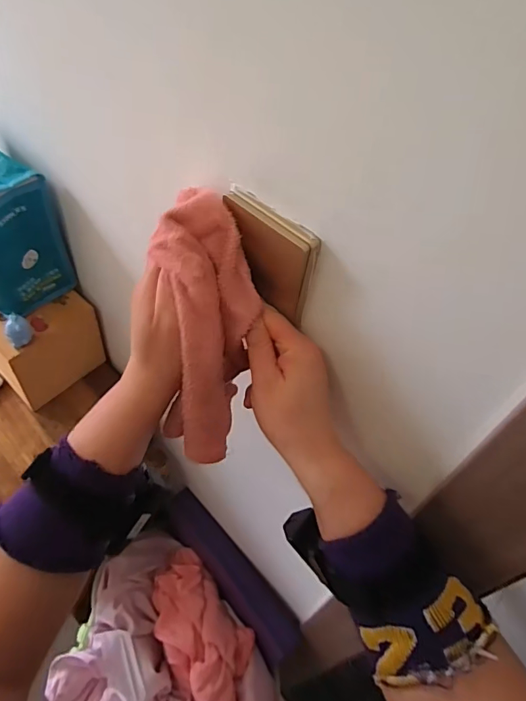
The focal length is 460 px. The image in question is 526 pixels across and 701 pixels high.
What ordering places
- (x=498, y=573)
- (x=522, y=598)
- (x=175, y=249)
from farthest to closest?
(x=522, y=598), (x=498, y=573), (x=175, y=249)

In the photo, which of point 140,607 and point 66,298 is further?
point 140,607

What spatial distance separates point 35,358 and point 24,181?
27.3cm

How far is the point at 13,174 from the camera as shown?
54.3cm

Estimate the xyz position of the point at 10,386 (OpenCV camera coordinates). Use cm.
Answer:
(-43.9, 5.6, 78.0)

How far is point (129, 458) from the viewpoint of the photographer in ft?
1.152

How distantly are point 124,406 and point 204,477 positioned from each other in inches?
23.73

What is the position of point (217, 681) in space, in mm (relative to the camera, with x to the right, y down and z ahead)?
(-76, 512, 795)

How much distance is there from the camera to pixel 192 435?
0.364m

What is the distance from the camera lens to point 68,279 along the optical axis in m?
0.712

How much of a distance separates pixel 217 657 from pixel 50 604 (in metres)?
0.558

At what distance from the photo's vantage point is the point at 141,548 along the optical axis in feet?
3.098

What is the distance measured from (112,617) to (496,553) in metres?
0.715

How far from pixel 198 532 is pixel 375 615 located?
0.632m

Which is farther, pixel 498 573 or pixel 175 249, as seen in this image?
pixel 498 573

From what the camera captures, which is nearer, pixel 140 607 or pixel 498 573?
pixel 498 573

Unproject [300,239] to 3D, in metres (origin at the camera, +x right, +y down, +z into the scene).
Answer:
(0.025, -0.078, 0.308)

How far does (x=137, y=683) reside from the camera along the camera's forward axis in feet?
2.573

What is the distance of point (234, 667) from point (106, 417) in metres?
0.667

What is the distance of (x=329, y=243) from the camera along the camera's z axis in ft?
1.012

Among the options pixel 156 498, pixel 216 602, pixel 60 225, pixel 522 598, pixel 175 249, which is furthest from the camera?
pixel 522 598

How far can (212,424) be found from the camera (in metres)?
0.366

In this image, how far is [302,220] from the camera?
0.314 m
